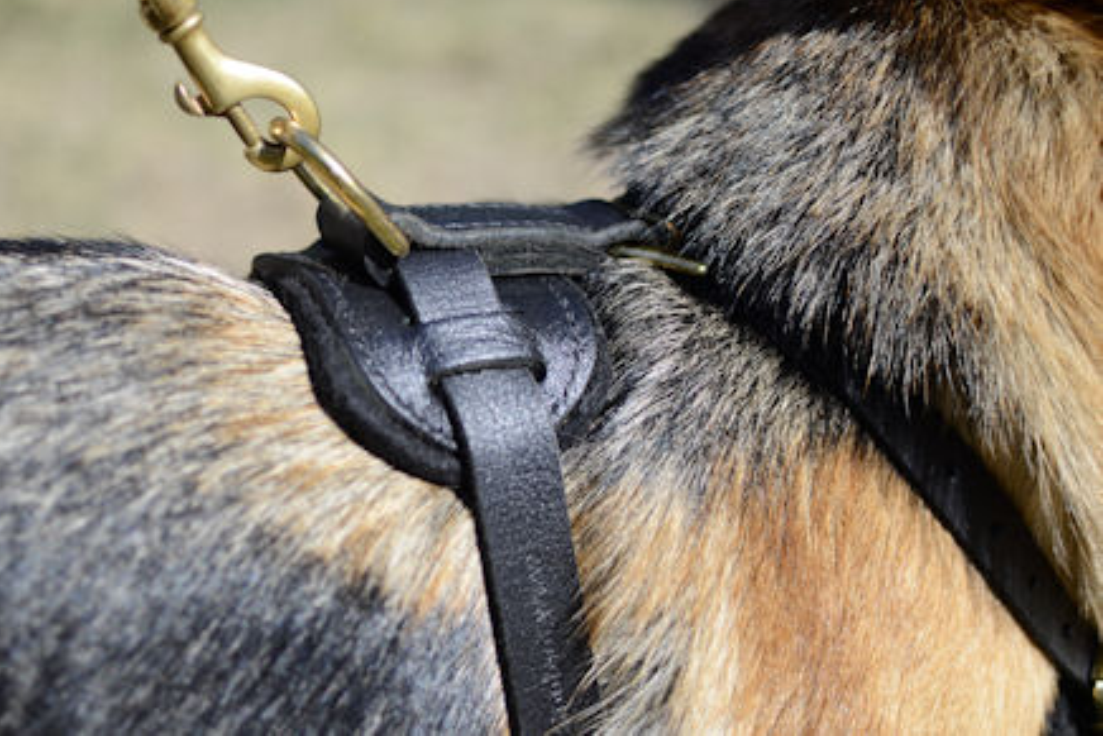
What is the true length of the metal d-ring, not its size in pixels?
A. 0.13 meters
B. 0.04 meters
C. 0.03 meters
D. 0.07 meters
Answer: B.
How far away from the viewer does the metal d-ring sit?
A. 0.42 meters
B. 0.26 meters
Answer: A.
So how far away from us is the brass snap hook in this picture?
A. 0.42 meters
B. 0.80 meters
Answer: A.
